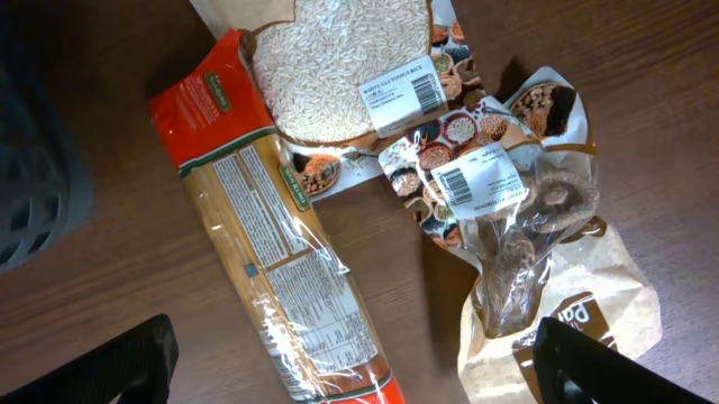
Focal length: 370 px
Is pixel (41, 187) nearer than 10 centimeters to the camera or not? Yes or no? no
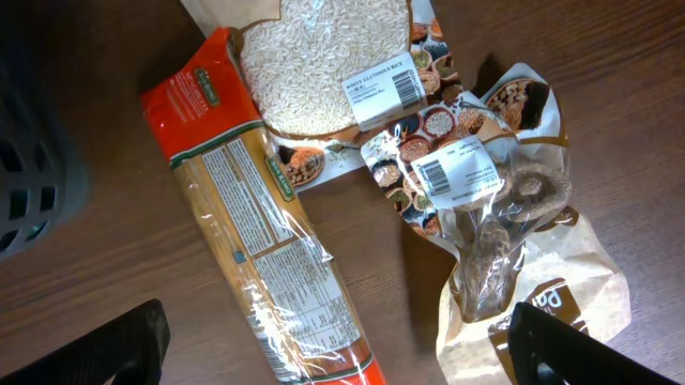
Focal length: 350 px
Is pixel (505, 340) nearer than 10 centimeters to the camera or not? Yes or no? no
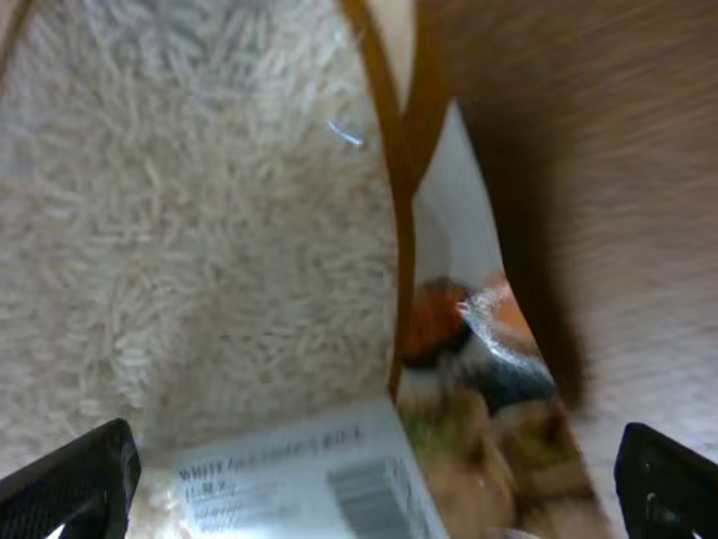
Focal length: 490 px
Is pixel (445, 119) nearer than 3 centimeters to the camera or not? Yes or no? no
